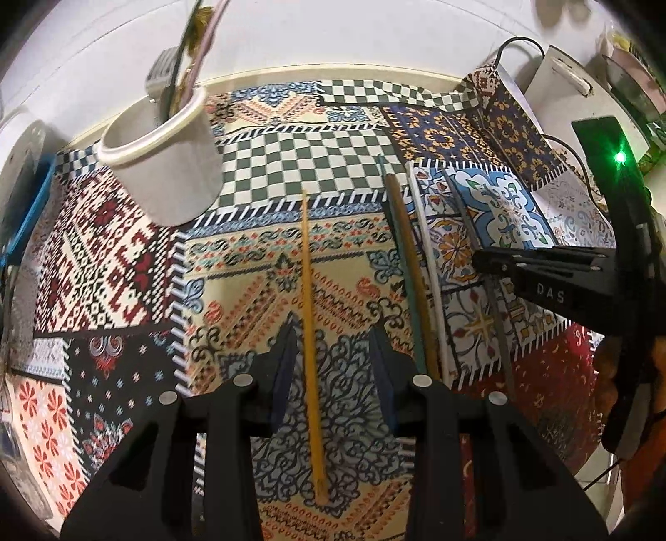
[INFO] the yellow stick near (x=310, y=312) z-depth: 0.165 metres
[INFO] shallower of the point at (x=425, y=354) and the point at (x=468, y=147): the point at (x=425, y=354)
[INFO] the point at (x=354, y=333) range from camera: 0.164 metres
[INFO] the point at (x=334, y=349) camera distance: 0.159 metres
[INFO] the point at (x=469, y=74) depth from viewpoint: 0.258 metres
